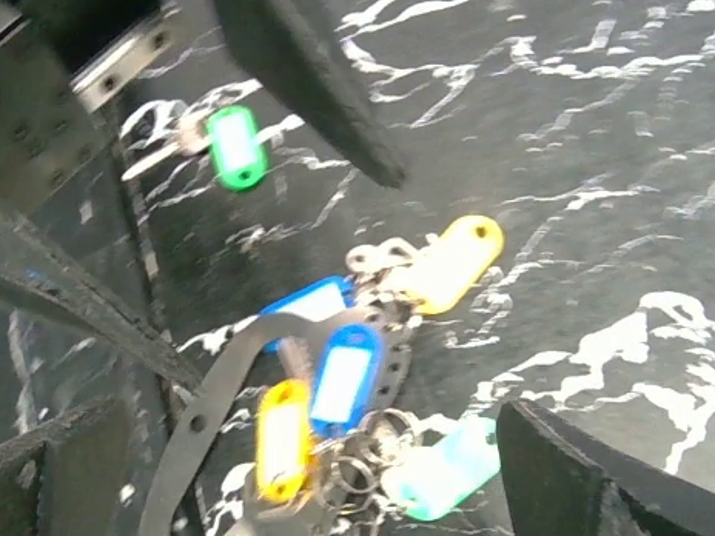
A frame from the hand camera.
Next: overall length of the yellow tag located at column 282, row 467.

49 millimeters

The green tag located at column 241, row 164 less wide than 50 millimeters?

Yes

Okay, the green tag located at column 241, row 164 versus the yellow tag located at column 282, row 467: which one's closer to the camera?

The yellow tag

